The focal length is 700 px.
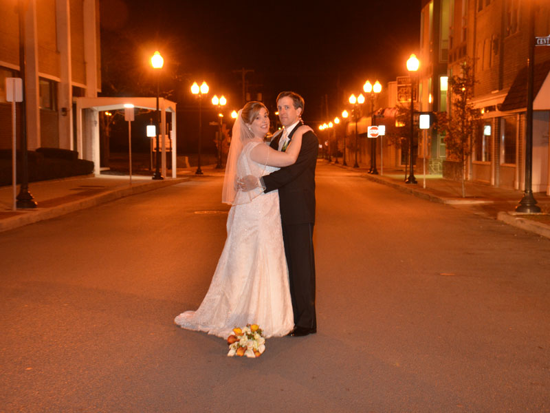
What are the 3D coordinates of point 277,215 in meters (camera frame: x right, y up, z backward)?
(0.02, -0.08, -6.13)

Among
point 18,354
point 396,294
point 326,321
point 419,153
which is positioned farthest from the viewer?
point 419,153

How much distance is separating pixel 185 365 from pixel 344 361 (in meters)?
1.24

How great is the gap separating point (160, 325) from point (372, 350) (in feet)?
6.68

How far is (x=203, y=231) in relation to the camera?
1386 cm

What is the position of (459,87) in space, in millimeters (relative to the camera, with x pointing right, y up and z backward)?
(6376, 4096, -24156)

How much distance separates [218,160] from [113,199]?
3026 centimetres

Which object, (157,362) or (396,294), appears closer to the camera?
(157,362)

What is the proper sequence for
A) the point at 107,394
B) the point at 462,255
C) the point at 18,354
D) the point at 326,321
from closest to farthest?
the point at 107,394 → the point at 18,354 → the point at 326,321 → the point at 462,255

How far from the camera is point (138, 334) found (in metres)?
6.28

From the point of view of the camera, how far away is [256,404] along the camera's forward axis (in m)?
4.57

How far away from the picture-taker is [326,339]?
6.16m

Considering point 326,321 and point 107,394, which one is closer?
point 107,394

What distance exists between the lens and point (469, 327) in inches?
260

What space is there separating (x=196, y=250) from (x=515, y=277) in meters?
4.91

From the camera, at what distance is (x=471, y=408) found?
4.52 m

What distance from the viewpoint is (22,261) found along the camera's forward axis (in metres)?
10.2

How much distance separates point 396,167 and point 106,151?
22.7 metres

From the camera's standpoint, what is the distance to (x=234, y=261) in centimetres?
613

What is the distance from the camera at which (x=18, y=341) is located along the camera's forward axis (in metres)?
6.02

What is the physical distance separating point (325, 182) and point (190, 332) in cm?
2782

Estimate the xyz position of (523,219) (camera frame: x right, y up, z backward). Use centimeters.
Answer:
(529, -29, -1488)

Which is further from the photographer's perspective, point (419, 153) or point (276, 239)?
point (419, 153)
